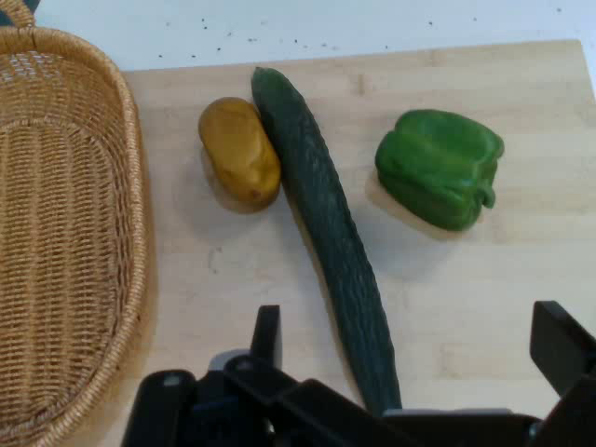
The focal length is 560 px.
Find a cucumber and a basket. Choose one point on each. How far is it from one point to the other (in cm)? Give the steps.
Cucumber: pixel (309, 174), depth: about 41.6 cm
Basket: pixel (73, 237), depth: about 45.7 cm
Gap in the image plane: about 19.6 cm
Depth gap = 45.7 - 41.6 = 4.1 cm
Straight-line distance = sqrt(gap in the image plane^2 + depth gap^2) = sqrt(19.6^2 + 4.1^2) = 20.0 cm
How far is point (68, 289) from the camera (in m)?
0.437
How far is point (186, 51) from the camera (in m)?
0.545
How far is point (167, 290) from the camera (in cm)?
43.6
